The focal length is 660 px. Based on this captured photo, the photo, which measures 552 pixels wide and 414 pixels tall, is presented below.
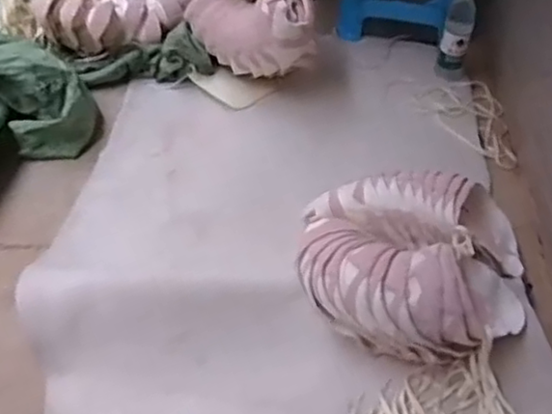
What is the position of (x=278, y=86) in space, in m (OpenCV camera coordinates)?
(0.013, -0.276, 1.566)

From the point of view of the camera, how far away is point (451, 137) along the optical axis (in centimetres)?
139.8

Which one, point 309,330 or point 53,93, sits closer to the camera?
point 309,330

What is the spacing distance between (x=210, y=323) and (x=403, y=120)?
646mm

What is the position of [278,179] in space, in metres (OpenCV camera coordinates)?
(0.010, -0.055, 1.357)

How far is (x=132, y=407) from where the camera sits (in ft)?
3.309

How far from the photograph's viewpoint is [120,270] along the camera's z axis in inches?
45.50

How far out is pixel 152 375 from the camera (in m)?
1.044

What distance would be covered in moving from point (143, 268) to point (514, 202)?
29.86 inches

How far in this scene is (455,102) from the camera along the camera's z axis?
149.0cm

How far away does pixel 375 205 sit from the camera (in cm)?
110.4

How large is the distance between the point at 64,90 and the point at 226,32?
0.361 meters

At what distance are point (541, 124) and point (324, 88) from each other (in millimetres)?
519

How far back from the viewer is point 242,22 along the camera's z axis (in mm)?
1513

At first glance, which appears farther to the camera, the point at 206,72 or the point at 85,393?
the point at 206,72

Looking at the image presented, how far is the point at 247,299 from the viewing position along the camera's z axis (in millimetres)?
1119

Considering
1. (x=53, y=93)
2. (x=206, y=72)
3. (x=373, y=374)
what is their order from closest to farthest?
1. (x=373, y=374)
2. (x=53, y=93)
3. (x=206, y=72)

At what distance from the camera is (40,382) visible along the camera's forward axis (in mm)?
1044

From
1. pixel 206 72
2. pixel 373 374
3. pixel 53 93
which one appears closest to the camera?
pixel 373 374

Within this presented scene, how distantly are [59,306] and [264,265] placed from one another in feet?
1.061

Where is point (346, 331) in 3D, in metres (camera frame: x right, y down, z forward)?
(0.111, 0.193, 1.006)

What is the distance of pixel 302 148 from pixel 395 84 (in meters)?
0.298

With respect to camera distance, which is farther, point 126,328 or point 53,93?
point 53,93
